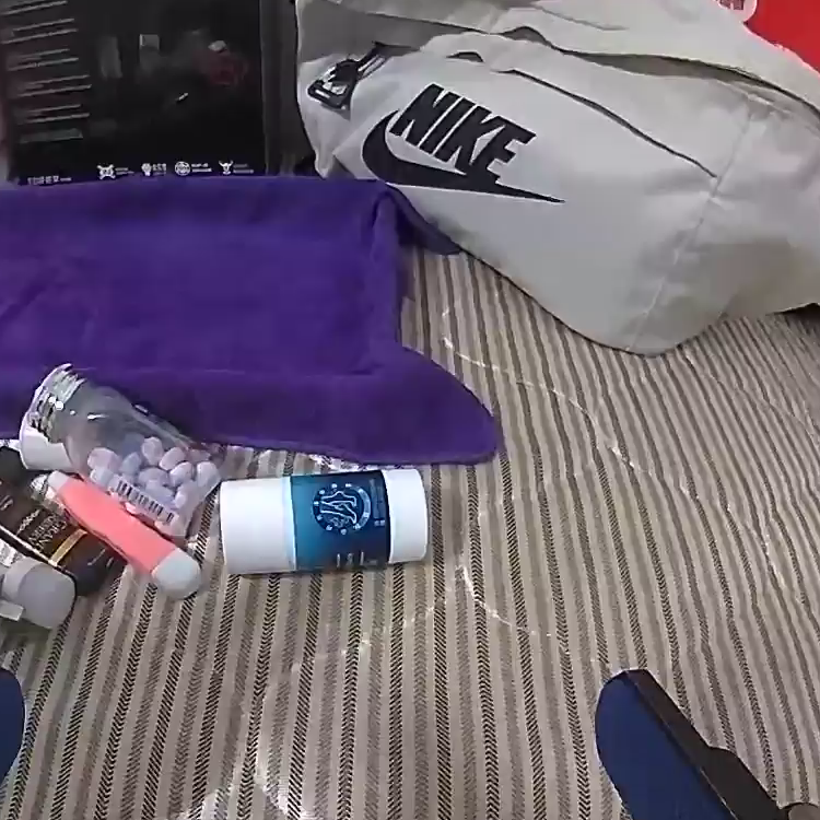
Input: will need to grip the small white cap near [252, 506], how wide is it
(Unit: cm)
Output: 2.6 cm
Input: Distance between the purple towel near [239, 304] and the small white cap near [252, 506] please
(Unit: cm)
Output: 17.2 cm
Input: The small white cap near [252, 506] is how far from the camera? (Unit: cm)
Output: 24.1 cm
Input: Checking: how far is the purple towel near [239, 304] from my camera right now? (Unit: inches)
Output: 14.7 in
